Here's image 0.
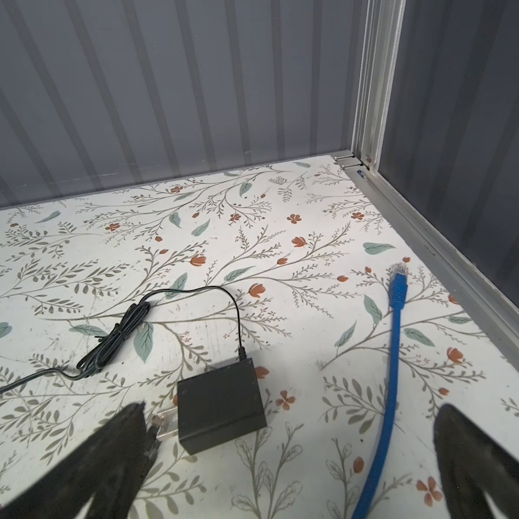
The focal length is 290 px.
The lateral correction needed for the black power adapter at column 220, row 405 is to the left.
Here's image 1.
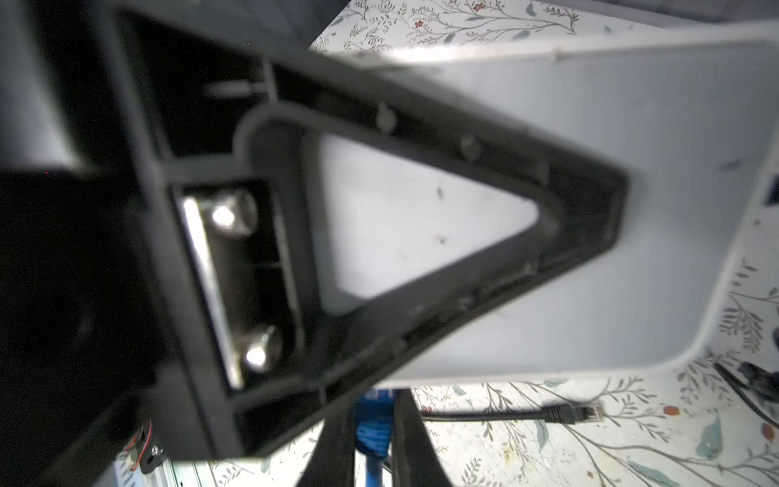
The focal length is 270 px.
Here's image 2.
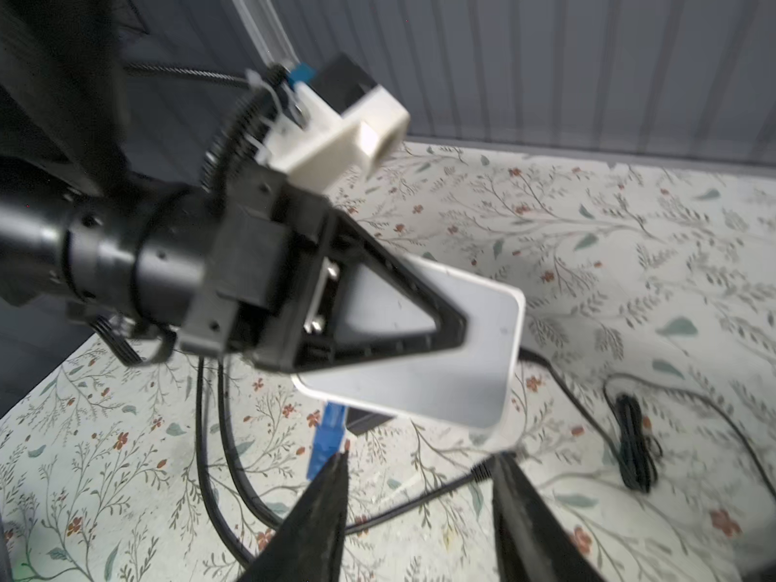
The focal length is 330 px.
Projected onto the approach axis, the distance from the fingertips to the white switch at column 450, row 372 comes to 6 centimeters.
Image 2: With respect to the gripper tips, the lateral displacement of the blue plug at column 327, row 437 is 4 centimeters left.
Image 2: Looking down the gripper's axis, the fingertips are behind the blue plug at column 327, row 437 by 4 centimeters.
